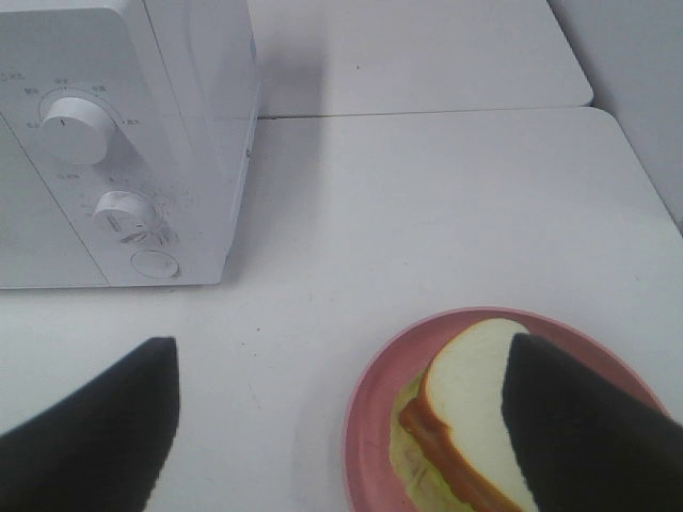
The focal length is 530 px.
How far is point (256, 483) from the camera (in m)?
0.348
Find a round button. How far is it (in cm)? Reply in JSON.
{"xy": [77, 130], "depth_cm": 29.9}
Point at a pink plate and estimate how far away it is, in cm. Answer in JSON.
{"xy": [374, 488], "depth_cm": 33.6}
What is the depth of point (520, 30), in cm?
70.8
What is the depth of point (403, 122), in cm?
59.6
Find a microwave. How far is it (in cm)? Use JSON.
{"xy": [129, 96], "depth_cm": 30.2}
